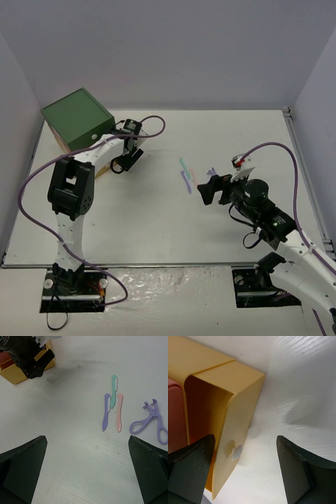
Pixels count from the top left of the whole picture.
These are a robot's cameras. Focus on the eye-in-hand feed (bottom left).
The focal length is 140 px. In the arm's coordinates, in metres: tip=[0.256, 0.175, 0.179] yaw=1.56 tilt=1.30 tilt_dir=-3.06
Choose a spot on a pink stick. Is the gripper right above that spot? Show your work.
Pink stick: pixel (118, 413)
Going straight down, the gripper lands at: (111, 461)
Gap right in the image ≈ 0.026 m
Gap up in the image ≈ 0.114 m
Image right, in the arm's axes = (cos(yaw), sin(yaw)) = (cos(1.56), sin(1.56)) = (0.011, 1.000)
Image up, in the arm's axes = (-sin(yaw), cos(yaw)) = (-1.000, 0.011)
Move = gap right × image right + gap up × image up = 0.026 × (0.011, 1.000) + 0.114 × (-1.000, 0.011) = (-0.114, 0.027) m
Target = tip + move = (0.256, 0.175) + (-0.114, 0.027) = (0.142, 0.202) m
Length of the move = √((-0.114)² + 0.027²) = 0.117 m
Lined up (within 0.02 m)? 0.117 ≥ 0.02, so no
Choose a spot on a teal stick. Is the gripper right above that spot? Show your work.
Teal stick: pixel (114, 392)
Going straight down, the gripper lands at: (111, 461)
Gap right in the image ≈ 0.020 m
Gap up in the image ≈ 0.178 m
Image right, in the arm's axes = (cos(yaw), sin(yaw)) = (cos(1.56), sin(1.56)) = (0.011, 1.000)
Image up, in the arm's axes = (-sin(yaw), cos(yaw)) = (-1.000, 0.011)
Move = gap right × image right + gap up × image up = 0.020 × (0.011, 1.000) + 0.178 × (-1.000, 0.011) = (-0.178, 0.022) m
Target = tip + move = (0.256, 0.175) + (-0.178, 0.022) = (0.078, 0.197) m
Length of the move = √((-0.178)² + 0.022²) = 0.179 m
Lined up (within 0.02 m)? 0.179 ≥ 0.02, so no
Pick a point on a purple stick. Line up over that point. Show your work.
Purple stick: pixel (106, 417)
Going straight down, the gripper lands at: (111, 461)
Gap right in the image ≈ -0.006 m
Gap up in the image ≈ 0.108 m
Image right, in the arm's axes = (cos(yaw), sin(yaw)) = (cos(1.56), sin(1.56)) = (0.011, 1.000)
Image up, in the arm's axes = (-sin(yaw), cos(yaw)) = (-1.000, 0.011)
Move = gap right × image right + gap up × image up = -0.006 × (0.011, 1.000) + 0.108 × (-1.000, 0.011) = (-0.108, -0.005) m
Target = tip + move = (0.256, 0.175) + (-0.108, -0.005) = (0.148, 0.170) m
Length of the move = √((-0.108)² + (-0.005)²) = 0.108 m
Lined up before moving (within 0.02 m)? 0.108 ≥ 0.02, so no
